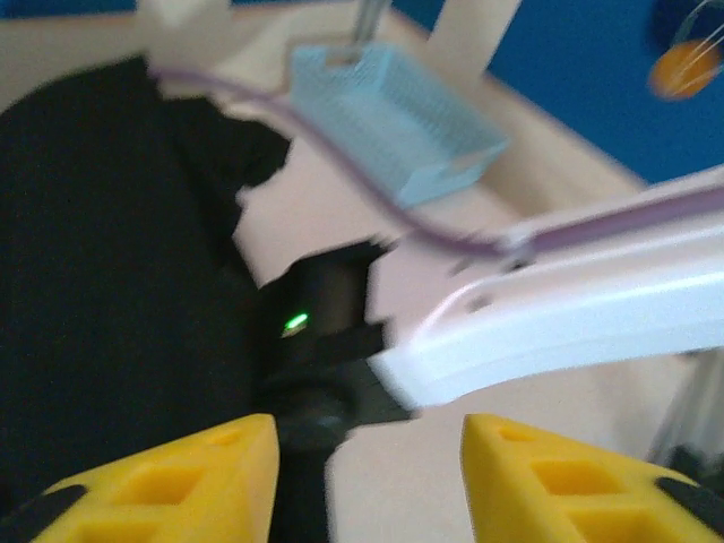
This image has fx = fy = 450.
Query: What's the distance from my viewpoint to the point at <192, 22>?
Result: Around 560 mm.
Query: How far apart, point to point, are the point at <645, 125> and the point at <391, 488>?
Result: Around 543 mm.
Query: Work out how far the point at <23, 54> is from the camera's viewpoint.
Result: Around 456 mm.
